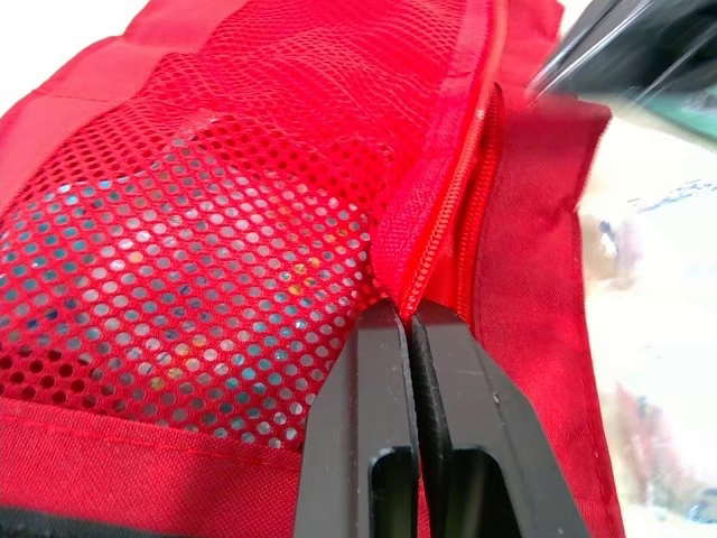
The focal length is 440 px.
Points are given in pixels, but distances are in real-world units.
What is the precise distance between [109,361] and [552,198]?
142 millimetres

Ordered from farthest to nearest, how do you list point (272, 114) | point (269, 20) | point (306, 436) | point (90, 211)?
1. point (269, 20)
2. point (272, 114)
3. point (90, 211)
4. point (306, 436)

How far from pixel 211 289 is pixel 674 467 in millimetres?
123

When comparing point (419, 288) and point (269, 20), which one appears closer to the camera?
point (419, 288)

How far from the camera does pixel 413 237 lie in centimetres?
9.3

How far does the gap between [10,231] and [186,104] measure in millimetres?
60

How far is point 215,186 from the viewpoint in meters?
0.111

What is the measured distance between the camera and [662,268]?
0.479ft

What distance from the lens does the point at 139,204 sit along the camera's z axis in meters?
0.104

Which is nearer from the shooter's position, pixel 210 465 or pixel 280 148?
pixel 210 465

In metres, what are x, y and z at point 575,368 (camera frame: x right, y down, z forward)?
(0.060, 0.027, 0.121)

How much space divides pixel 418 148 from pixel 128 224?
0.078 metres

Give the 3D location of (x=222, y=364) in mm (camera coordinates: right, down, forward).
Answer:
(-28, 19, 88)

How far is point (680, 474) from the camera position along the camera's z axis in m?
0.109

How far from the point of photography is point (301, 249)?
0.350 feet

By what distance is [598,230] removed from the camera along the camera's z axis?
0.154m

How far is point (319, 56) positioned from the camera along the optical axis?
14.4 cm
